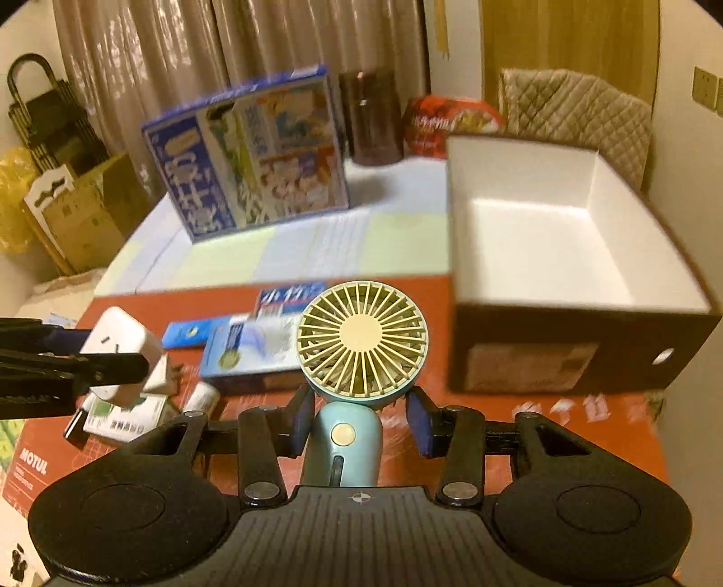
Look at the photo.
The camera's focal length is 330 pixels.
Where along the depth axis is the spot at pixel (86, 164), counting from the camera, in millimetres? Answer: 1305 millimetres
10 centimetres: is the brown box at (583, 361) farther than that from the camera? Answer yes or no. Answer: yes
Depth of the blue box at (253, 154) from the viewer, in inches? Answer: 16.6 inches
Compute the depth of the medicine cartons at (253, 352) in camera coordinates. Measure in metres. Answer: 0.300 metres
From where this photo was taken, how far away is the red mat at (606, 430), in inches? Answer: 9.1 inches
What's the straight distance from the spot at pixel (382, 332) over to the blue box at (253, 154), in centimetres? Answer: 40.0 centimetres
